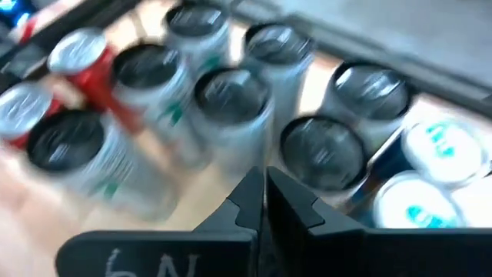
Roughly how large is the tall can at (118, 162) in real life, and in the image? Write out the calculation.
Real size ≈ 12.6 cm
Edge pixels: (31, 131), (171, 182)
Size in pixels = √((171 - 31)² + (182 - 131)²) = 149 px
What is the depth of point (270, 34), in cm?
19.4
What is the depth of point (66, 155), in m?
0.16
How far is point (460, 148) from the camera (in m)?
0.16
